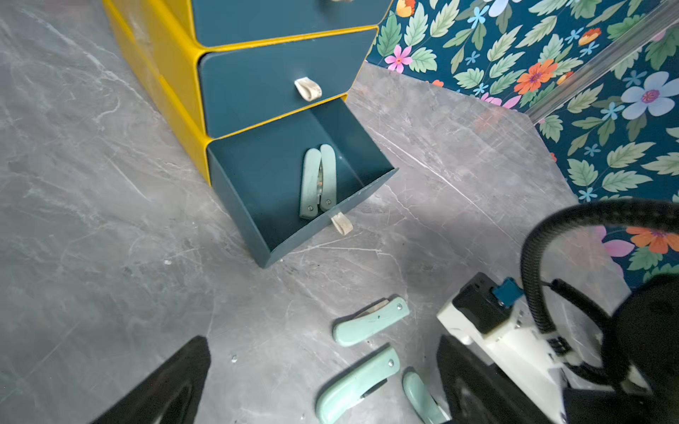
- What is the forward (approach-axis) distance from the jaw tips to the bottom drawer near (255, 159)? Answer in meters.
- 0.231 meters.
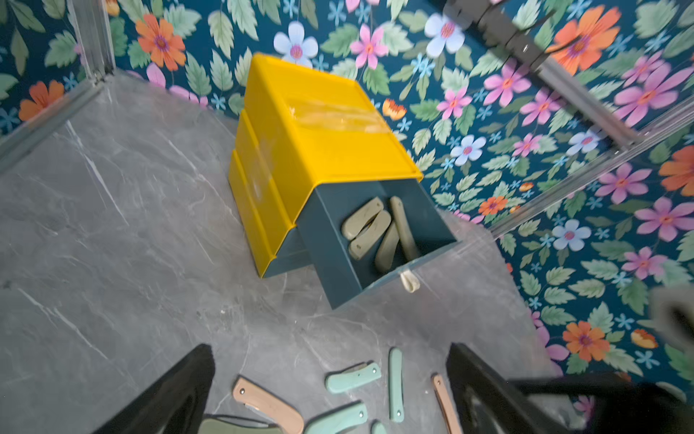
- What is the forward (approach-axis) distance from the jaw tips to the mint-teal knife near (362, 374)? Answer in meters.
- 0.170 meters.
